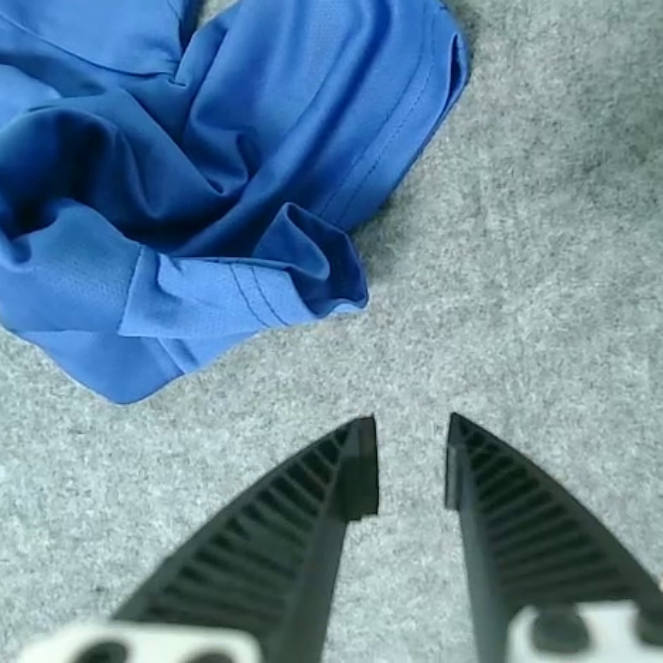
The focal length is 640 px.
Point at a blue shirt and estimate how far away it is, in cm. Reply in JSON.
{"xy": [205, 167], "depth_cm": 25.2}
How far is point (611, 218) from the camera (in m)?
0.23
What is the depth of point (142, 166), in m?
0.24
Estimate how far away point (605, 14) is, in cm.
22.4
